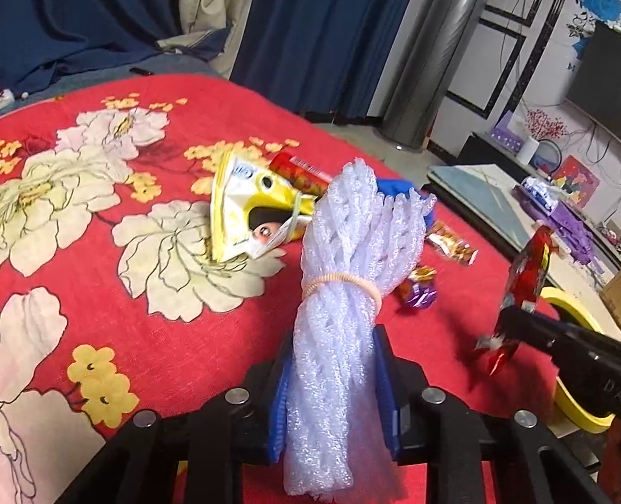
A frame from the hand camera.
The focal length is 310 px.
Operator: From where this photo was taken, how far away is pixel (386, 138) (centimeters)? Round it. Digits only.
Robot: 230
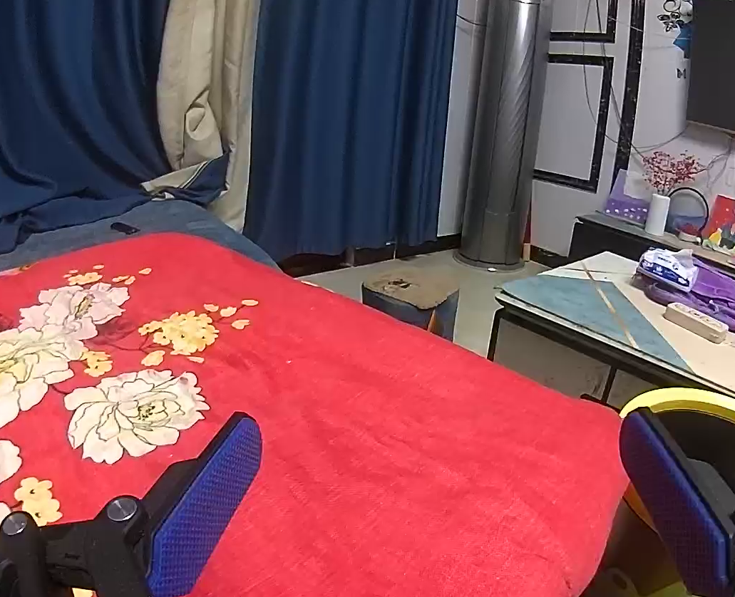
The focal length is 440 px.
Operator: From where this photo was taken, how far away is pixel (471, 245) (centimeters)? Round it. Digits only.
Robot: 250
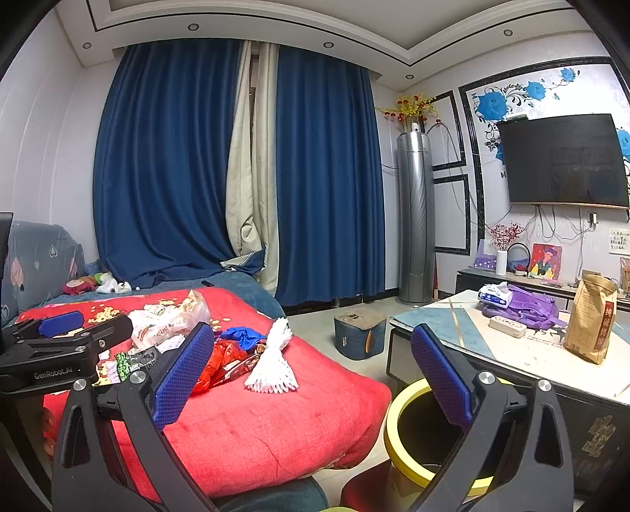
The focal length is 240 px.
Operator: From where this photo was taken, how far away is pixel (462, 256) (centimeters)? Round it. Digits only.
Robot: 211
